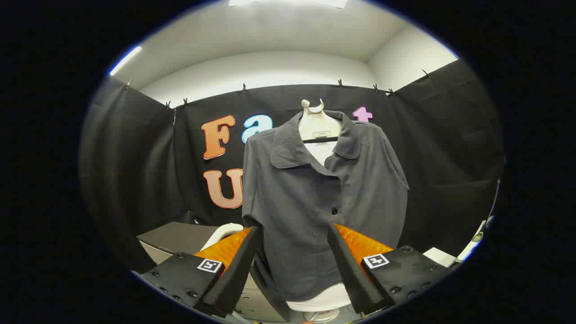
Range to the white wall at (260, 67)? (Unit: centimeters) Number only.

115.9

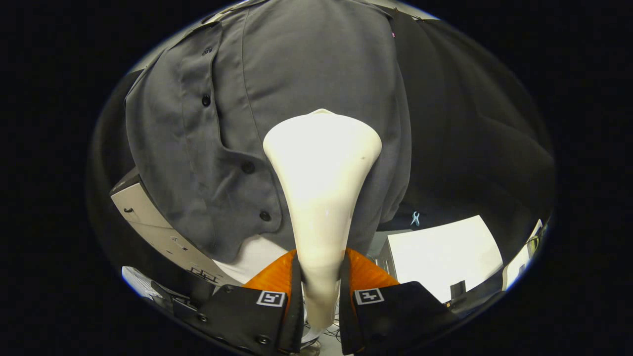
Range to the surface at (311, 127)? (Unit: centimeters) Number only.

13.1

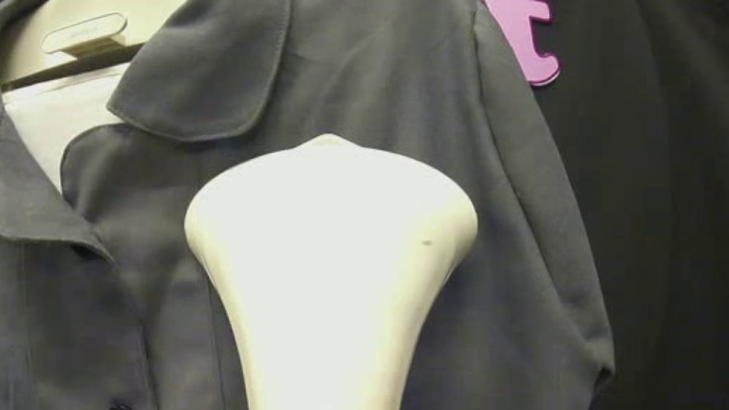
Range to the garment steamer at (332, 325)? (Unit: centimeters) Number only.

11.8

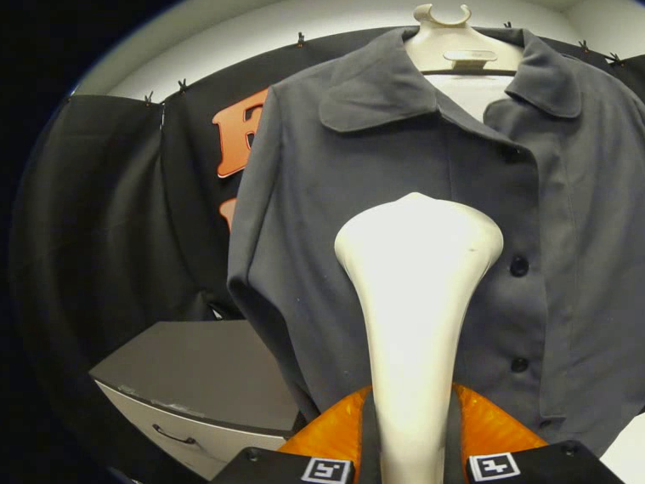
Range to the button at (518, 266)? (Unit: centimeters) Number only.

15.6

